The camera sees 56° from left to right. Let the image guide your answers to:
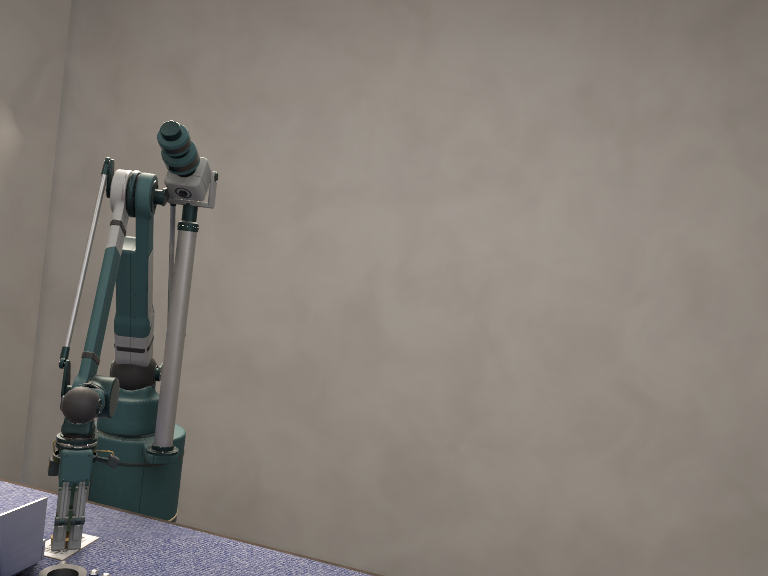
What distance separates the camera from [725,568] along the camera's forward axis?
307.1 cm

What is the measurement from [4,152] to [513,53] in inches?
99.77

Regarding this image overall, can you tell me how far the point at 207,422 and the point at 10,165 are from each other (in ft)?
5.378

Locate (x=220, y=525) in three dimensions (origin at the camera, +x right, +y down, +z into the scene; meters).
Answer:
(-0.843, 1.224, 3.737)

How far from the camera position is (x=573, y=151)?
323.5 cm

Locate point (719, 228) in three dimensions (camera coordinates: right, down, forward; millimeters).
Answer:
(1421, -252, 3070)

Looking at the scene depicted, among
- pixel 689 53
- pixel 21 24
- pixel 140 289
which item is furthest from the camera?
pixel 21 24

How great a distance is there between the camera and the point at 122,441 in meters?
2.107

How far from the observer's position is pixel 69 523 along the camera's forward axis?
1705 mm

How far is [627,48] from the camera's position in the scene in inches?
124.77

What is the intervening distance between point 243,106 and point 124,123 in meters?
0.705

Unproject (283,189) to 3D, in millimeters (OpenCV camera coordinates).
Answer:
(-503, -493, 3628)

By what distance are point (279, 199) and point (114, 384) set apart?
2.005m

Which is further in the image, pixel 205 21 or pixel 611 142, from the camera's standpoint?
pixel 205 21

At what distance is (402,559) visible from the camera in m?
3.466

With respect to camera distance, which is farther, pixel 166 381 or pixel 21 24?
pixel 21 24

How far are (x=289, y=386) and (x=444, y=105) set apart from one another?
1562 mm

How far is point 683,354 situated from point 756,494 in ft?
2.117

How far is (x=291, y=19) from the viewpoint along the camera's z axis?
3611 millimetres

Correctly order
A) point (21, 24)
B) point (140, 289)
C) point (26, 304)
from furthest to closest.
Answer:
point (26, 304)
point (21, 24)
point (140, 289)

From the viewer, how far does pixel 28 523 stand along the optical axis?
59.20 inches

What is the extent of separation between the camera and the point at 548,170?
3.266m

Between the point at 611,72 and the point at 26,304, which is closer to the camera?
the point at 611,72
